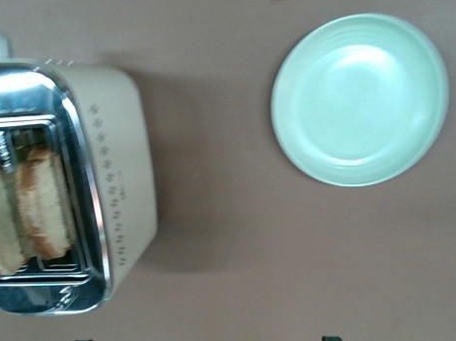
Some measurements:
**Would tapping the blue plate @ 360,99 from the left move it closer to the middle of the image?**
no

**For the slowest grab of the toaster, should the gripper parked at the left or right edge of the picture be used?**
right

